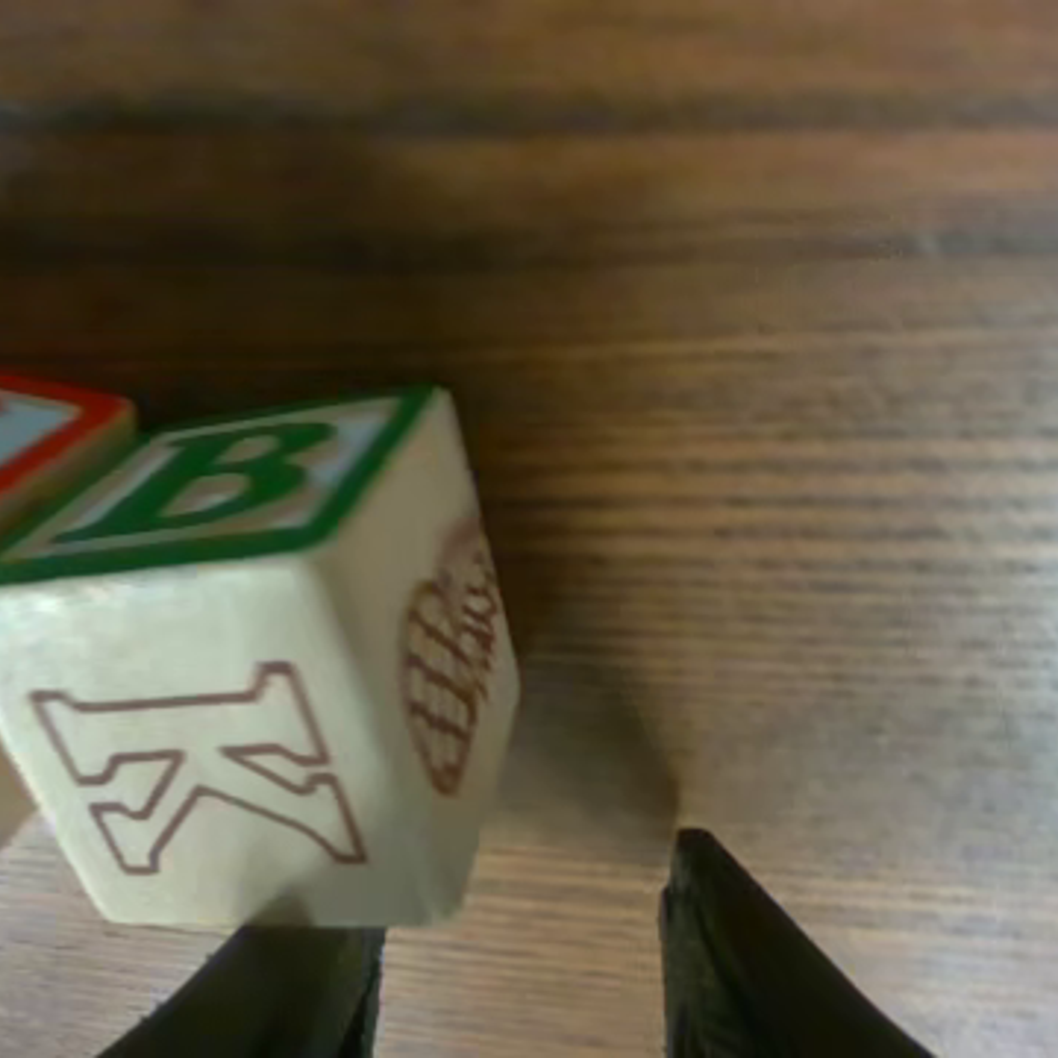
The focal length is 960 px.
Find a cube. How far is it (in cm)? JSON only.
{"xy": [227, 633], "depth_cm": 5.7}
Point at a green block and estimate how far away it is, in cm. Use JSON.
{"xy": [236, 486], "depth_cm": 6.7}
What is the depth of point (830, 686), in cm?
8.8
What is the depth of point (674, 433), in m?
0.079
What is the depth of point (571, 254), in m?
0.074
